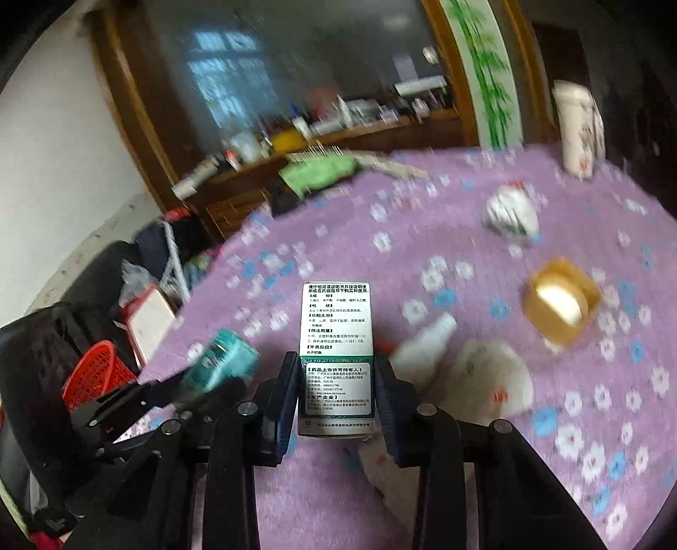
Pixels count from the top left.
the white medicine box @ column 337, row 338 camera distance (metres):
0.120
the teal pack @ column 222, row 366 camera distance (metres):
0.151
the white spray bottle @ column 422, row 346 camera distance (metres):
0.171
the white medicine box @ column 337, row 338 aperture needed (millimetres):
33
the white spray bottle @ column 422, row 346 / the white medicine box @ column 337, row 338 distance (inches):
3.2
